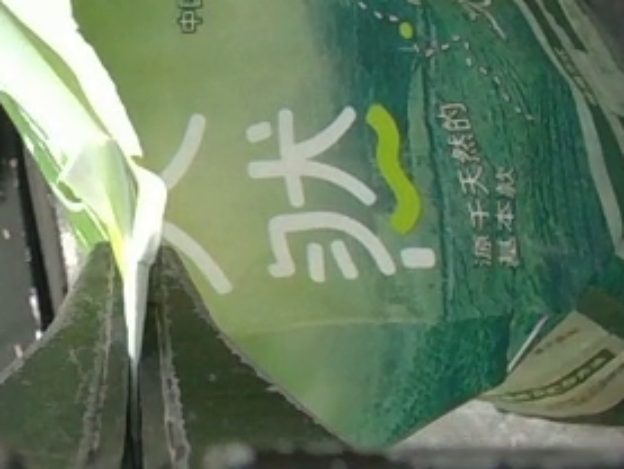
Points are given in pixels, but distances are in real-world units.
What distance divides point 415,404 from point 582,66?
3.93 inches

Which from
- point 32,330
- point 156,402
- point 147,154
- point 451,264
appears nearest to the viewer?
point 156,402

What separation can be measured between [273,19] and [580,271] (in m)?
0.082

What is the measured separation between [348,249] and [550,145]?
0.065 metres

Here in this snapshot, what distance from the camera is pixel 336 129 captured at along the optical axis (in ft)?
0.540

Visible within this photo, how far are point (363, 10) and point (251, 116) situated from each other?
0.121 ft

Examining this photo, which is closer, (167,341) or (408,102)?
(167,341)

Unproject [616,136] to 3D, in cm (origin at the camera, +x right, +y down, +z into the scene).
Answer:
(6.6, -2.2, 22.8)

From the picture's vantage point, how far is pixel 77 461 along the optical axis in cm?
7.3

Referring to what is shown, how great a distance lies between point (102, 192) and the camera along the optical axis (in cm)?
13.7

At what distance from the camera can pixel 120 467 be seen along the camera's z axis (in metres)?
0.071

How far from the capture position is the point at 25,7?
0.472 feet

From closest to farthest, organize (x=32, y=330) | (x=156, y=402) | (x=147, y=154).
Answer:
(x=156, y=402) → (x=147, y=154) → (x=32, y=330)

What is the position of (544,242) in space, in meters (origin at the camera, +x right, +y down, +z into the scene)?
(0.043, 0.001, 0.195)

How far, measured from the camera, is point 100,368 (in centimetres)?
9.6

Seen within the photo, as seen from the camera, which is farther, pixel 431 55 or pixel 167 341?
pixel 431 55

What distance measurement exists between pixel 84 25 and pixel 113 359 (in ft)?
0.208

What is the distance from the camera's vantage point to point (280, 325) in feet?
0.488

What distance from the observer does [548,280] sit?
0.633ft

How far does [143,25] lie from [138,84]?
11mm

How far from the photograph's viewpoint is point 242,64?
6.18 inches

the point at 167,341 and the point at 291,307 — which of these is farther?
the point at 291,307

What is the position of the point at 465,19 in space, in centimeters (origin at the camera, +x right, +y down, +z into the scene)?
(3.0, -4.4, 20.0)
